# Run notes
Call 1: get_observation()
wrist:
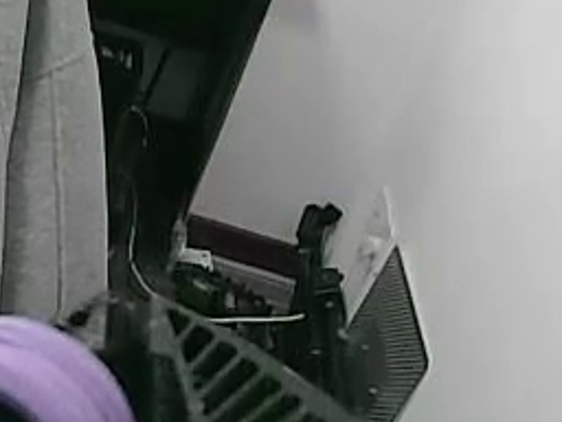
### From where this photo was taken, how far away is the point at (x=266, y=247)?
205 centimeters.

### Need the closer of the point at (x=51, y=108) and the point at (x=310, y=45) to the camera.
The point at (x=51, y=108).

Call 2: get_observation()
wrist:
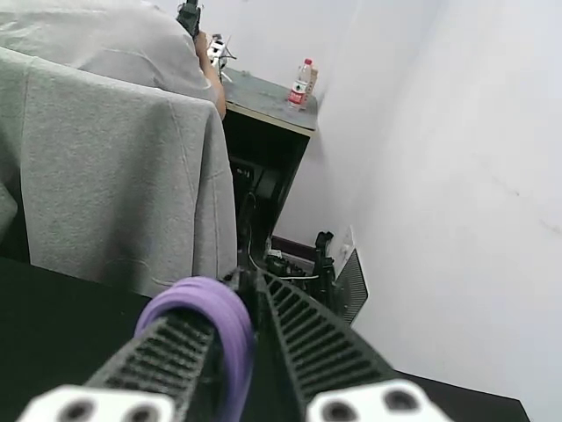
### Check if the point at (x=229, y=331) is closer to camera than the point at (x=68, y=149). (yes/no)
Yes.

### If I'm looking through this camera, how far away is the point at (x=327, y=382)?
9 centimeters.

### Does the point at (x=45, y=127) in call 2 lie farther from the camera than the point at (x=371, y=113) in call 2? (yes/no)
No.

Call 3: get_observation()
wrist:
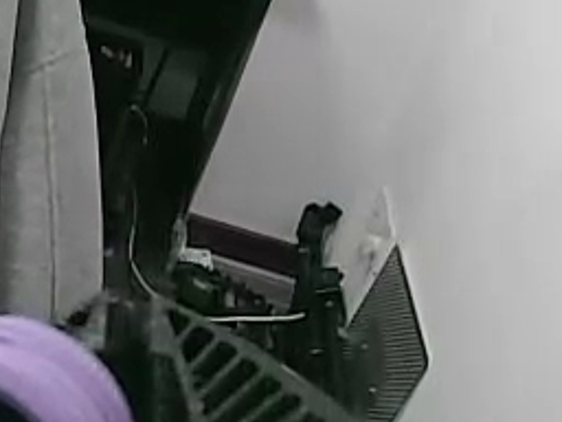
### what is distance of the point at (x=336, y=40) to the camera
183 centimeters.

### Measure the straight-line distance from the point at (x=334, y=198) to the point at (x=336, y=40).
34 centimeters.

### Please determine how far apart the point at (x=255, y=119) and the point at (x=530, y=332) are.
94 centimeters.

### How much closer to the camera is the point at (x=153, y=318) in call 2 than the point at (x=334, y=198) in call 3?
189 centimeters.

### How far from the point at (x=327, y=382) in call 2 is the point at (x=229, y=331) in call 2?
3 centimeters.

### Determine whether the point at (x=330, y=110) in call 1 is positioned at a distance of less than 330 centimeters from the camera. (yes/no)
Yes.

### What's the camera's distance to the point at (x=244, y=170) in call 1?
201 centimeters.

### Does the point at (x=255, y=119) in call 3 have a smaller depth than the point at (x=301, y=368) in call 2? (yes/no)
No.

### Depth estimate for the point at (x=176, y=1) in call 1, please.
169 centimeters.

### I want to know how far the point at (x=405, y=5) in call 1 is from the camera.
178 centimeters.

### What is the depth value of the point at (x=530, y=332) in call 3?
112 centimeters.

